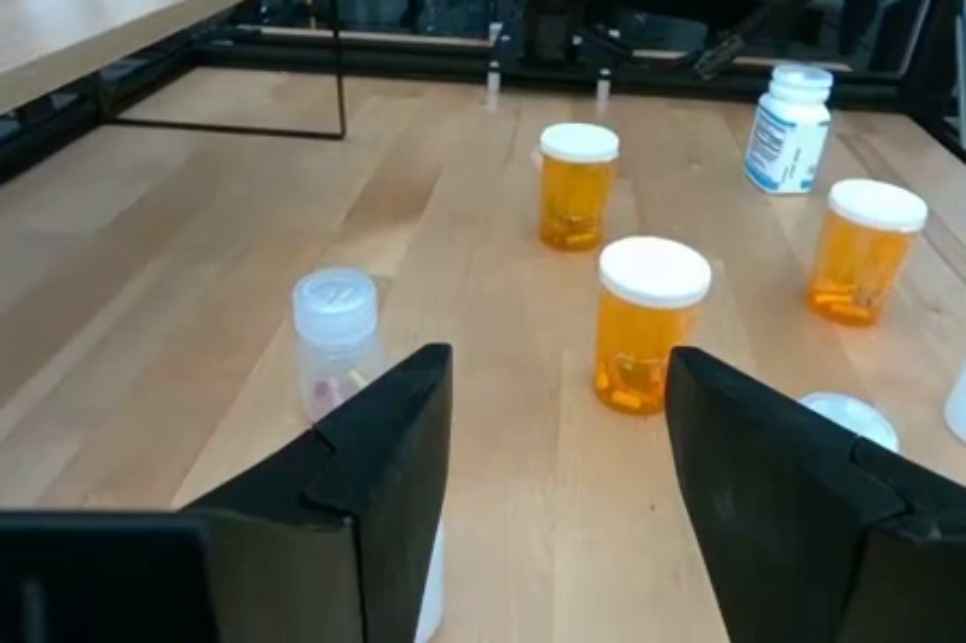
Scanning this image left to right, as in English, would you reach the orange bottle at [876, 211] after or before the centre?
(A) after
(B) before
A
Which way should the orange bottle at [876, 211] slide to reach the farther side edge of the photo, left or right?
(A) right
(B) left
B
